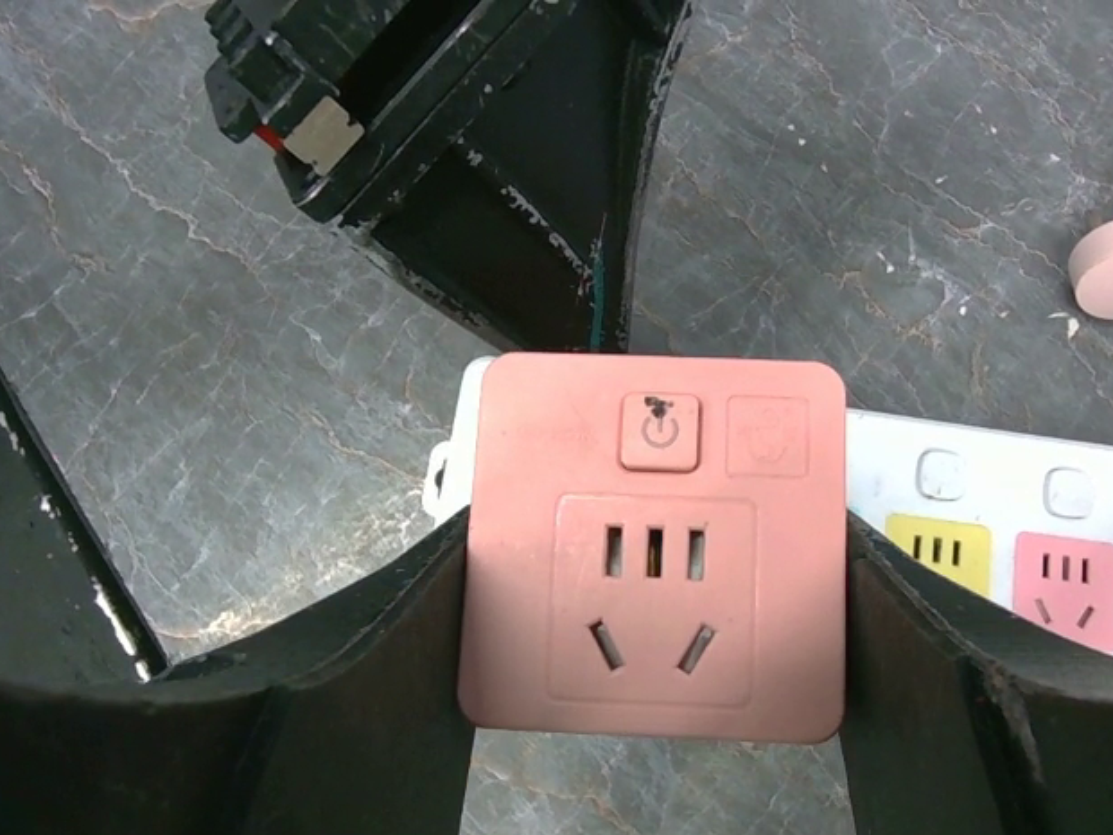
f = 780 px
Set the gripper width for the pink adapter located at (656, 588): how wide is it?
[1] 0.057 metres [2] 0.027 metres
1
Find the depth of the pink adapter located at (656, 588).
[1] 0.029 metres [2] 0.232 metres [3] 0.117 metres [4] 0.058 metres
3
